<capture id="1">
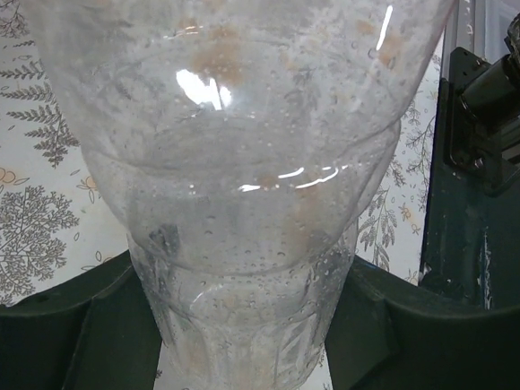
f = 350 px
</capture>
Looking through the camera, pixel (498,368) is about 47mm away.
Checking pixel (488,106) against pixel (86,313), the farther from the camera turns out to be pixel (488,106).
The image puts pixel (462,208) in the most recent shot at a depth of 362mm.
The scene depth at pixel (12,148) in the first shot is 233mm.
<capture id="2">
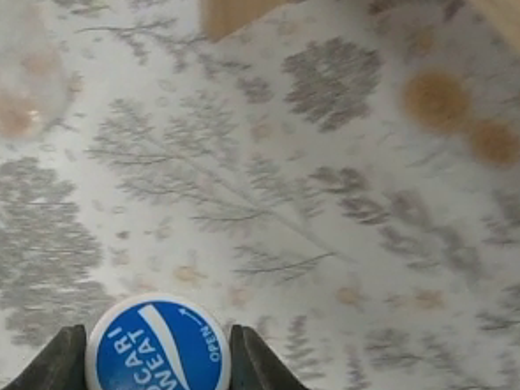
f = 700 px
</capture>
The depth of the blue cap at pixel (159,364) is 126mm.
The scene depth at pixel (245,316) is 371mm.
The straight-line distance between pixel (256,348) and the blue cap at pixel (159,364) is 18mm.
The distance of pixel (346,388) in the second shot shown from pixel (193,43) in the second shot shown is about 224mm.
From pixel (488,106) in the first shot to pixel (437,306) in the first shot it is 408mm.
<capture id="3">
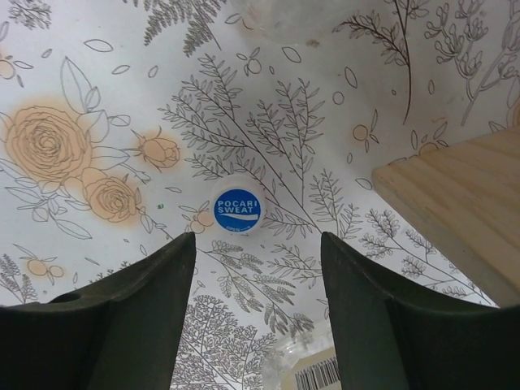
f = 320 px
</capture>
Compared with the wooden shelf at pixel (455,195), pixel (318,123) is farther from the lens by 35mm.
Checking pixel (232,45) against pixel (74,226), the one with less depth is pixel (232,45).
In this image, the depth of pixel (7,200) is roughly 172mm.
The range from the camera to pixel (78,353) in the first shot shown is 65mm.
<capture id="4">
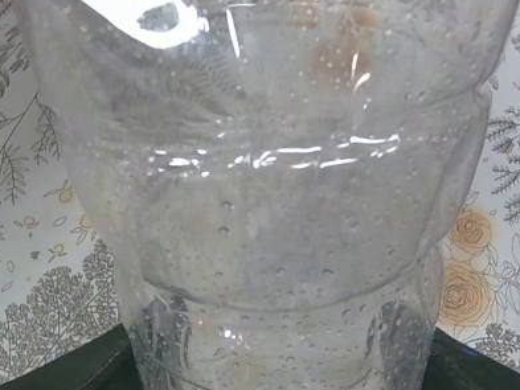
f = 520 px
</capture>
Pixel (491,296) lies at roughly 287mm from the camera.
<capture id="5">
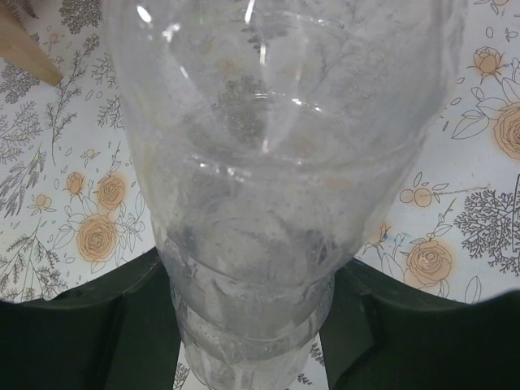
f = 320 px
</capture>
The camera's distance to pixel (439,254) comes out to 205mm.
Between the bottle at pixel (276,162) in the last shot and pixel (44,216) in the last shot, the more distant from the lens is pixel (44,216) in the last shot.
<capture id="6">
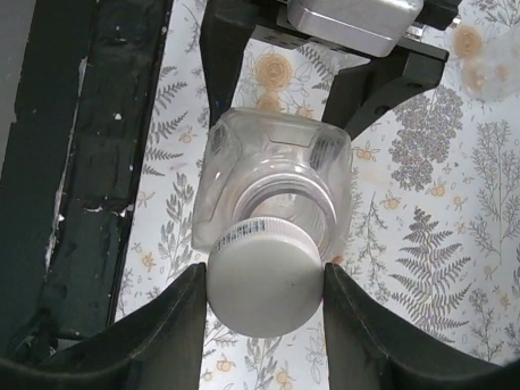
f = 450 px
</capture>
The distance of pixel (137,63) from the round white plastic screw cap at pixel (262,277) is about 369mm.
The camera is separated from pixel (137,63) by 458mm.
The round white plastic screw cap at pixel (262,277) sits 149mm from the camera.
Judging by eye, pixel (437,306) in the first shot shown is 73mm from the camera.
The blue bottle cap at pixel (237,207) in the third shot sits 165mm from the camera.
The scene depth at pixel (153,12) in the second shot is 441mm.
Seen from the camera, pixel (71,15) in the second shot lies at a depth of 439mm.
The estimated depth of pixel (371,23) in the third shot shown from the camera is 150mm.
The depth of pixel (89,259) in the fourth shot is 311mm.
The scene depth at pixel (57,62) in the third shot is 148mm.
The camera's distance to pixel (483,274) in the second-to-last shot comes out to 198mm.
